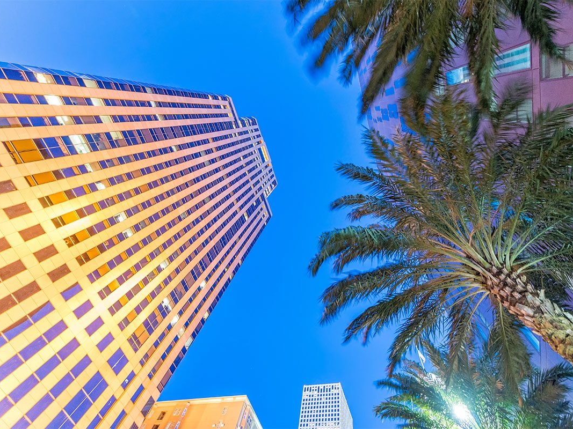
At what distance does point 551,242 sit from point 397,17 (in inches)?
315

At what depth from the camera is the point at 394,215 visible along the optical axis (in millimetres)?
8127

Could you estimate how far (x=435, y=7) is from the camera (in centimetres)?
502

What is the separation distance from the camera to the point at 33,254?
19.1 m

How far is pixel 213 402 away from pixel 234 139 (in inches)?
2430

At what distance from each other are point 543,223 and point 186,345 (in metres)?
37.7

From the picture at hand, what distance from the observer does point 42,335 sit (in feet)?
61.1

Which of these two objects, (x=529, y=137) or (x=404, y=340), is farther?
(x=404, y=340)

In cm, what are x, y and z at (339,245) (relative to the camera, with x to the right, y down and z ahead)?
(165, 97, 762)

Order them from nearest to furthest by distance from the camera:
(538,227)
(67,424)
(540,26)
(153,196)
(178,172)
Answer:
(540,26) → (538,227) → (67,424) → (153,196) → (178,172)

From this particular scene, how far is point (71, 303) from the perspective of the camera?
2084 centimetres

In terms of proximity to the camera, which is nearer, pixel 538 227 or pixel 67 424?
pixel 538 227

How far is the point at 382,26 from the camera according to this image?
6442 millimetres

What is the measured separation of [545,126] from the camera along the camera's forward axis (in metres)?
5.95

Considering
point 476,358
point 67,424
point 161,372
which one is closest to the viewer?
point 476,358

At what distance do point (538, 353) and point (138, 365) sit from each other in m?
32.8

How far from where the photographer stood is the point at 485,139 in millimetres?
6655

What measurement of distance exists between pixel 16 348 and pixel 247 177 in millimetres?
60211

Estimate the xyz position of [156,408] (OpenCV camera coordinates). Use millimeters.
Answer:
(-23637, 35444, 44990)

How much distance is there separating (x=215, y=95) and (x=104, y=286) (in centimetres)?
6038

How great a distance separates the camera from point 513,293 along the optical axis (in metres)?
5.94

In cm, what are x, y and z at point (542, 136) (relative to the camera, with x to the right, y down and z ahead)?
(639, -195, 611)

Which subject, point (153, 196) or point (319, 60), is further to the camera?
point (153, 196)
